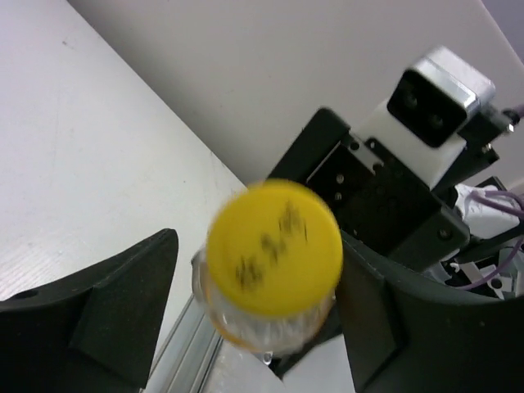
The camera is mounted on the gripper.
I need to move sideways to line up with the cap @ [274, 246], and the move is 0.4 inches to the right.
The camera sees the cap @ [274, 246] at a depth of 3.8 inches.
